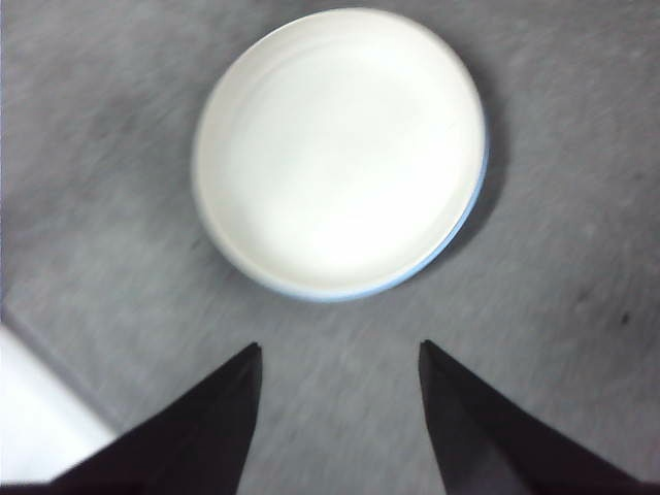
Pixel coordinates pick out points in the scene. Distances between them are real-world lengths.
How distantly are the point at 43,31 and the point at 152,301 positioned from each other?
1.163ft

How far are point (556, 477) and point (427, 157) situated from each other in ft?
0.880

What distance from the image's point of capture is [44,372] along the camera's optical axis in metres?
0.399

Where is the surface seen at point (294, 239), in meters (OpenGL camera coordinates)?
(-0.032, 0.005, -0.338)

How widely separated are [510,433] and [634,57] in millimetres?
308

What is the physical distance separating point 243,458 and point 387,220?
22.7cm

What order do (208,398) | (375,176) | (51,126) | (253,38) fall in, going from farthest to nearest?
(51,126)
(253,38)
(375,176)
(208,398)

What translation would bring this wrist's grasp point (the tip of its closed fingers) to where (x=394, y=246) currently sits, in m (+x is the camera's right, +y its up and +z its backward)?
(0.037, 0.029, -0.187)

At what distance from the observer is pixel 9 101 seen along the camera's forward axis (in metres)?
0.501

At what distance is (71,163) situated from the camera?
0.445 metres

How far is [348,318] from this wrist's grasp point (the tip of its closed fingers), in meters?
0.197

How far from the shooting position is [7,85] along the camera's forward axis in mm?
509

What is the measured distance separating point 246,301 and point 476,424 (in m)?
0.283

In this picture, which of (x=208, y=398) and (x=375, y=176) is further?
(x=375, y=176)

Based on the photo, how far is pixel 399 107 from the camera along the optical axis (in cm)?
33.2

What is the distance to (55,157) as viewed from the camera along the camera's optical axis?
0.455 m

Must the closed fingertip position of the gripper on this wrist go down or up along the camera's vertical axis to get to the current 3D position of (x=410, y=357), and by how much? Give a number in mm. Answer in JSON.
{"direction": "down", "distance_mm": 42}

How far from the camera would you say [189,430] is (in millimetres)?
80

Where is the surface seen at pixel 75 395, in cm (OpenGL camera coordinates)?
(-21.5, -12.3, -38.3)

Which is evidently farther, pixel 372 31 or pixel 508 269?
pixel 372 31

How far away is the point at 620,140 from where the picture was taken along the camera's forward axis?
286 millimetres

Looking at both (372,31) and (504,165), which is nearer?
(504,165)

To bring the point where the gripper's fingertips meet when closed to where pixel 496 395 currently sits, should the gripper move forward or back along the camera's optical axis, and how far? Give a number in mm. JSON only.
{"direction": "back", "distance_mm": 31}

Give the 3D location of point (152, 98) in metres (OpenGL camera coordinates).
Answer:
(-0.171, 0.136, -0.429)

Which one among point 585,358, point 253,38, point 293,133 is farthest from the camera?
point 253,38

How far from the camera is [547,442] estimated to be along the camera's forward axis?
0.075 meters

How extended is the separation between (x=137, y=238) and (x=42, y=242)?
110 mm
